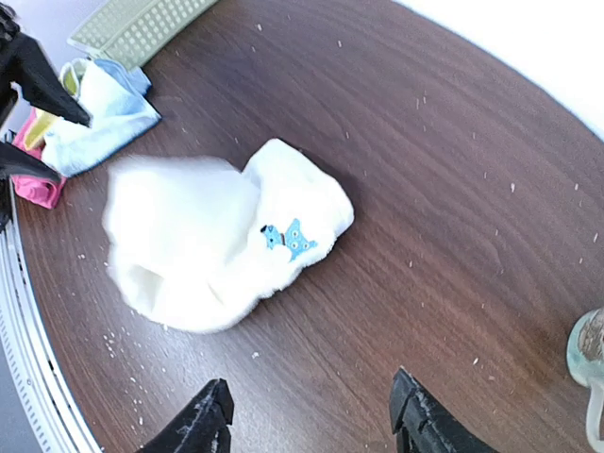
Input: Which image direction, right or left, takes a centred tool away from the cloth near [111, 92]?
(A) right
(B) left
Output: (A) right
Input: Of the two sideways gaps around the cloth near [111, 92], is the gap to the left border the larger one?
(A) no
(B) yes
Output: (A) no
